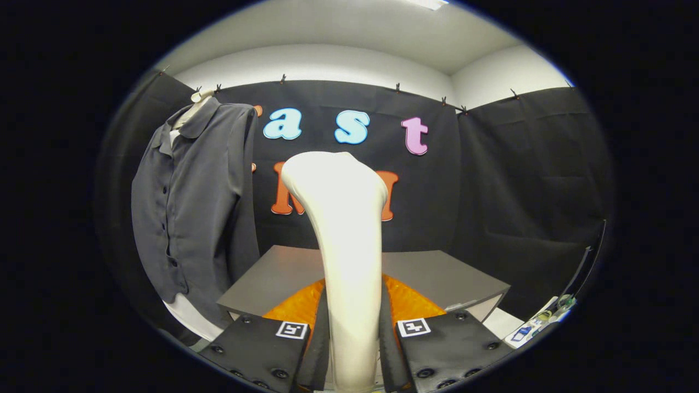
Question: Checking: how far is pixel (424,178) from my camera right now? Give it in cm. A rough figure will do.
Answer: It's about 116 centimetres away.

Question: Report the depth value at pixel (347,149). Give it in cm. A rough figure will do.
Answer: 109 centimetres.

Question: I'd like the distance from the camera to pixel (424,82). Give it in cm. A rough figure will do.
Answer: Roughly 139 centimetres.

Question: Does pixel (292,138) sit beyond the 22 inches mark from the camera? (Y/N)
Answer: Y

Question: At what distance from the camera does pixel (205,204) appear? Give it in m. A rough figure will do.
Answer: Approximately 0.29 metres.

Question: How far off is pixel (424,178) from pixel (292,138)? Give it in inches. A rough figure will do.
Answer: Approximately 37 inches.

